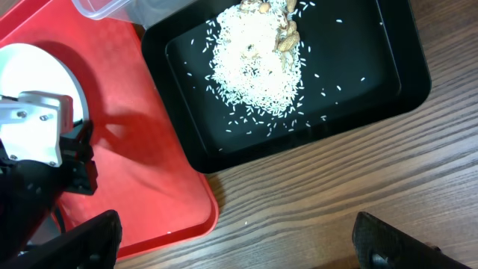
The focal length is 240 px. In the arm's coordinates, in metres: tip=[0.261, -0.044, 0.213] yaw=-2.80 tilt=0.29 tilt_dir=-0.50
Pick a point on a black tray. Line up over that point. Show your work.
Black tray: pixel (367, 47)
Spot straight below the gripper: (272, 125)
Gap right in the picture: about 0.102 m
Gap up in the picture: about 0.092 m
Picture right, in the arm's axes = (cos(yaw), sin(yaw)) = (cos(-2.80), sin(-2.80)) = (-0.942, -0.335)
Picture up, in the arm's axes = (-sin(yaw), cos(yaw)) = (0.335, -0.942)
Move = gap right * picture right + gap up * picture up = 0.102 * (-0.942, -0.335) + 0.092 * (0.335, -0.942) = (-0.065, -0.121) m
Target = tip + move = (0.261, -0.044) + (-0.065, -0.121) = (0.196, -0.165) m
Distance to move = sqrt((-0.065)^2 + (-0.121)^2) = 0.137 m
Lined up already (within 0.02 m)? 0.137 >= 0.02, so no
